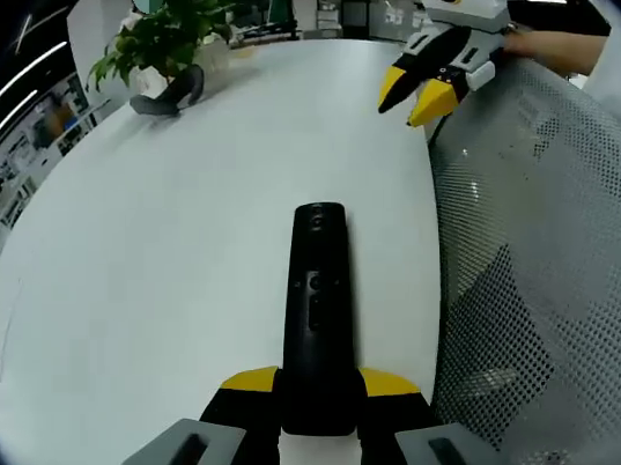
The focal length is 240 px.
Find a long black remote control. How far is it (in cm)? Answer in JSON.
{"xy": [322, 383], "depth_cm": 10.3}
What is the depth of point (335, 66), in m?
0.49
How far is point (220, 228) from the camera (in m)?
0.19
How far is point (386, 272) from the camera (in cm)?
16.0
